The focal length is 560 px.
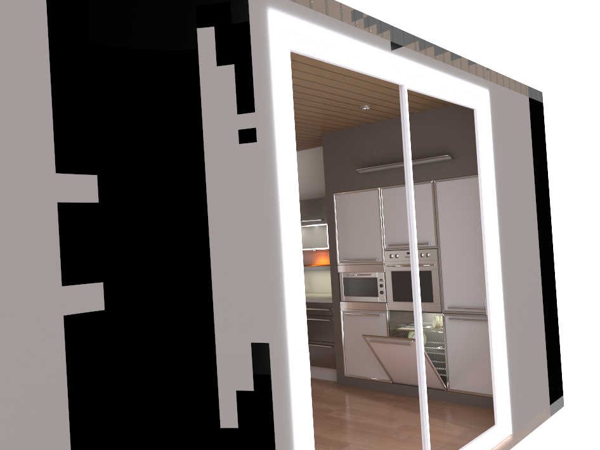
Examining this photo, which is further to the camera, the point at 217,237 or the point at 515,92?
the point at 515,92

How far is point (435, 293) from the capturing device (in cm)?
519

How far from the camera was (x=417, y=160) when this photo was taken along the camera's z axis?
5.14 m

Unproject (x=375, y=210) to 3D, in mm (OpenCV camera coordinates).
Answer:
(761, -149, 5635)

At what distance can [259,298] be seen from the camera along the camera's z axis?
240 cm

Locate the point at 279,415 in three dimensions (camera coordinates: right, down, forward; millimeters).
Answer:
(-90, 830, 2443)

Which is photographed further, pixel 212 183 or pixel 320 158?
pixel 320 158

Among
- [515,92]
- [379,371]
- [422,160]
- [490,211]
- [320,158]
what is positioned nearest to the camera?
[490,211]

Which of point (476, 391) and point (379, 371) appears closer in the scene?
point (476, 391)

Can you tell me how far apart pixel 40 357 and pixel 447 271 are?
4009mm

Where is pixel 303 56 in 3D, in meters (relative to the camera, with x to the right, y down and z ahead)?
(0.02, -1.04, 3.49)

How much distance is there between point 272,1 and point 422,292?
3.42m

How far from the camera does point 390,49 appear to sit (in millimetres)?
3296

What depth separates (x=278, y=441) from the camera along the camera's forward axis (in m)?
2.43

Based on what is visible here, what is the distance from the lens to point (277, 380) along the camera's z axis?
245cm

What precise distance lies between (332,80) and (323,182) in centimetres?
286

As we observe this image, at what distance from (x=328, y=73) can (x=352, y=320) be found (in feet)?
9.38

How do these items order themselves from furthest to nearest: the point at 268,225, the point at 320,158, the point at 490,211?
the point at 320,158 → the point at 490,211 → the point at 268,225

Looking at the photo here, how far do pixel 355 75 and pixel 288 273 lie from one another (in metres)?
1.96

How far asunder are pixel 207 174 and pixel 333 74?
1957 mm

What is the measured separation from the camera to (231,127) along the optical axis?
2348 mm

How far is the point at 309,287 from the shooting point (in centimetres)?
705

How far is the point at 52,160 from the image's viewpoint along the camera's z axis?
179 centimetres
